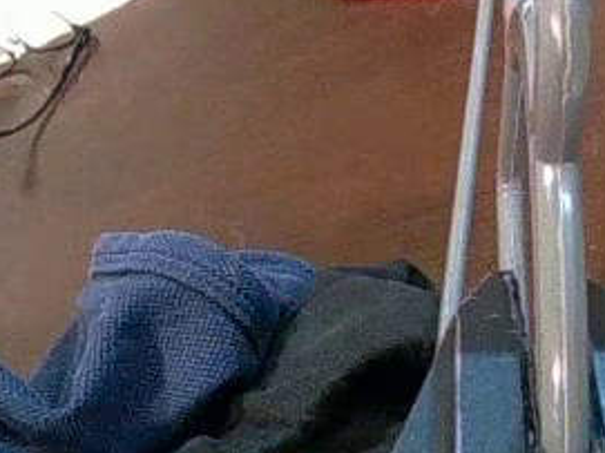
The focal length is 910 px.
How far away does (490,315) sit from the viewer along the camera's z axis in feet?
0.287

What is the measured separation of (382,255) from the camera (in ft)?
1.112

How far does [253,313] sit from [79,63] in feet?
1.884

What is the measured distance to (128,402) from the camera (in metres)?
0.213

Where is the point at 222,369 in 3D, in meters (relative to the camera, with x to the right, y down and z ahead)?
(-0.018, 0.033, 0.215)

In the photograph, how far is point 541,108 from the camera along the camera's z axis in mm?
79

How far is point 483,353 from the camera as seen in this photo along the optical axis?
0.271ft

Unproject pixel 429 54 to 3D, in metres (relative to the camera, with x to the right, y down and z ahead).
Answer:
(0.062, -0.084, 0.421)

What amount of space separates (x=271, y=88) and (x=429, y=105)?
5.16 inches

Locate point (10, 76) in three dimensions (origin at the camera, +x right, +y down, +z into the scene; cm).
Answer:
(-25.3, -13.3, 81.9)

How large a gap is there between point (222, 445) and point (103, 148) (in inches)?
16.24

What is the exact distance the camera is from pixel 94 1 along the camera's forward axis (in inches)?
35.80

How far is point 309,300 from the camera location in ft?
0.755

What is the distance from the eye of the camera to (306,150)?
1.400 feet

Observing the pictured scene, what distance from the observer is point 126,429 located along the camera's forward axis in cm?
21.2

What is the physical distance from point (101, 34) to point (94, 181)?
25.1 cm

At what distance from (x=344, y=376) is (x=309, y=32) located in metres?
0.351
